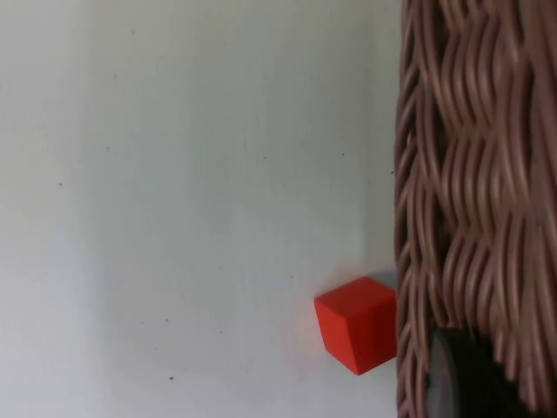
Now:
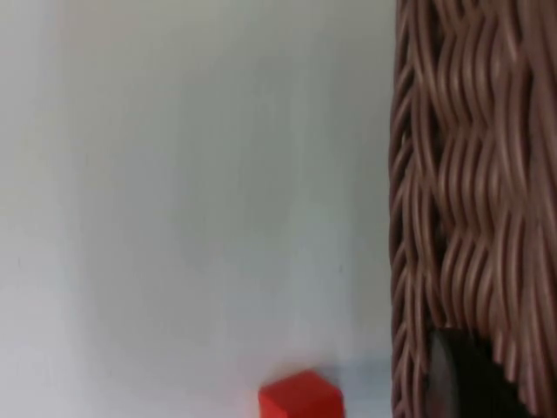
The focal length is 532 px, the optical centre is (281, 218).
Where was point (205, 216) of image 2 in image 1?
[245, 127]
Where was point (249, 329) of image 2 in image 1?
[299, 240]
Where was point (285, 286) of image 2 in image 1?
[332, 195]
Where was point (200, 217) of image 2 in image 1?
[240, 128]
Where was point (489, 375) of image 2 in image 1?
on the gripper
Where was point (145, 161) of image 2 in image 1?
[178, 73]
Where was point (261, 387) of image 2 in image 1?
[317, 295]
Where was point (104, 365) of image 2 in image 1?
[161, 281]
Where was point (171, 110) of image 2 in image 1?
[199, 14]
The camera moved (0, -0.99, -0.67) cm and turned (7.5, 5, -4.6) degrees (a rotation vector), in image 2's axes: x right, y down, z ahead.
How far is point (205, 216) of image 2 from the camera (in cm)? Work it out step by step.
Same point in image 1: (245, 127)
Lens distortion: small
Corrected for the turn = (245, 127) rotated by (-7.5, -5, 4.6) degrees = (203, 193)
Disparity in y = 193 - 216 = -23 px
Pixels from centre = 193 - 218 = -25 px
Depth = (focal length * move down - pixels from centre * move ahead) / disparity = (532 * (-0.99) - (-25) * (-0.67)) / (-23) = (-526.68 - 16.75) / (-23) = -543.43 / (-23) = 23.6 cm
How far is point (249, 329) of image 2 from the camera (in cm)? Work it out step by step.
Same point in image 1: (299, 240)
Lens distortion: small
Corrected for the turn = (299, 240) rotated by (-7.5, -5, 4.6) degrees = (248, 310)
Disparity in y = 310 - 329 = -19 px
Pixels from centre = 310 - 218 = 92 px
Depth = (focal length * move down - pixels from centre * move ahead) / disparity = (532 * (-0.99) - 92 * (-0.67)) / (-19) = (-526.68 - (-61.64)) / (-19) = -465.04 / (-19) = 24.5 cm
